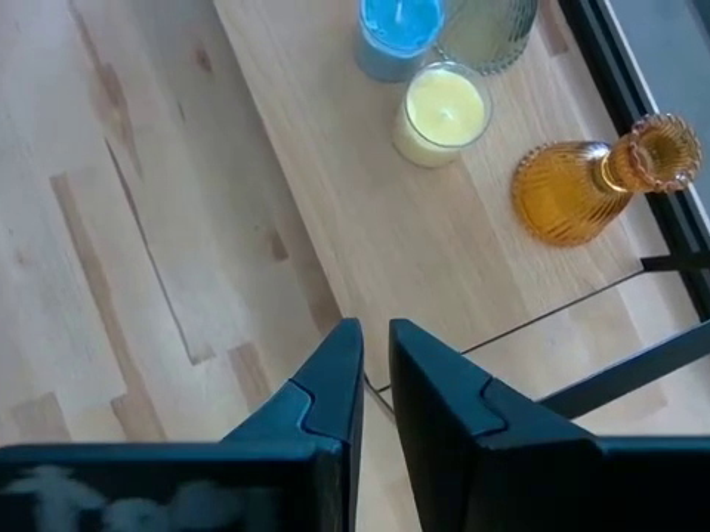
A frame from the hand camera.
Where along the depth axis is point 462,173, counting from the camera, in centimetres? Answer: 30.9 centimetres.
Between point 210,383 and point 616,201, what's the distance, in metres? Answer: 0.272 metres.
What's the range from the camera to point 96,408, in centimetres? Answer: 30.9 centimetres.
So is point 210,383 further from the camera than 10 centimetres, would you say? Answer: Yes.
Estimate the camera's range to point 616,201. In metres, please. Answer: 0.271 metres.
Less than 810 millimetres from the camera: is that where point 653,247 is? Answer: Yes.
